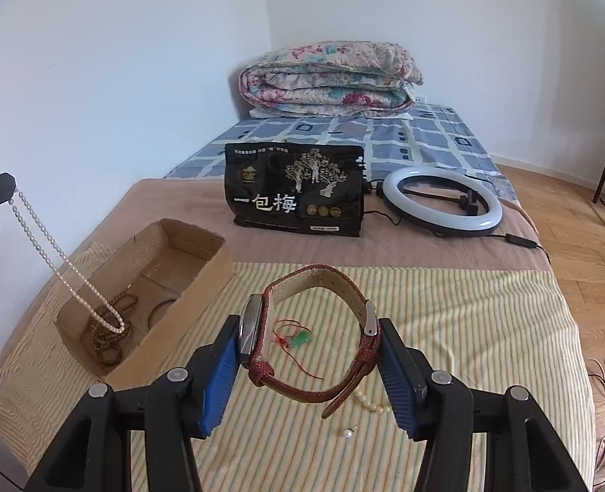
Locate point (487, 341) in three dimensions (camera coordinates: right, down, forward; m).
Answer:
(0.227, 0.118, 0.278)

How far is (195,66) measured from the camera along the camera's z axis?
811 millimetres

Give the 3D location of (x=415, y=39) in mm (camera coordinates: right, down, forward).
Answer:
(591, -1087, 1098)

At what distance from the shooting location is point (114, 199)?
24.63 inches

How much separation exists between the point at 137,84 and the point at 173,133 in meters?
0.22

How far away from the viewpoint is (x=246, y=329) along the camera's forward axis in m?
0.11

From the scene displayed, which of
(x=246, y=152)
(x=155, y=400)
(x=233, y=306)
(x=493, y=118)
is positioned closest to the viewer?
(x=155, y=400)

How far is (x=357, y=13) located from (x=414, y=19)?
0.30 metres

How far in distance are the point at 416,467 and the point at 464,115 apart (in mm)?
1665

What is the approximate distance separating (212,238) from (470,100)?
1572 millimetres

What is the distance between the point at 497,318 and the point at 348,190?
286 millimetres

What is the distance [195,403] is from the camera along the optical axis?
67 mm

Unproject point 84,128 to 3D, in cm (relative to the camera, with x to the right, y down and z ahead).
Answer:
(-52.0, -28.1, 47.9)

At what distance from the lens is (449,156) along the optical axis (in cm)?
74.0

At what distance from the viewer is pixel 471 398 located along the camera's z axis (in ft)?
0.20

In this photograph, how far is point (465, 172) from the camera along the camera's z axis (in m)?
0.64

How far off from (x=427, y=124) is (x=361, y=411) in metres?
1.09

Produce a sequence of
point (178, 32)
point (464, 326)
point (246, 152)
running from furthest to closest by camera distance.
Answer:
point (178, 32) > point (246, 152) > point (464, 326)

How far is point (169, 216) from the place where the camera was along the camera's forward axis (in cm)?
56.3

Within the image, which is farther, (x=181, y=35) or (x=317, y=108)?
(x=317, y=108)

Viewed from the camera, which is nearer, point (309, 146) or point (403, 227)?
point (309, 146)

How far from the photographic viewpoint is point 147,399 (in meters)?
0.06

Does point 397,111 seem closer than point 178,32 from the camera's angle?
No
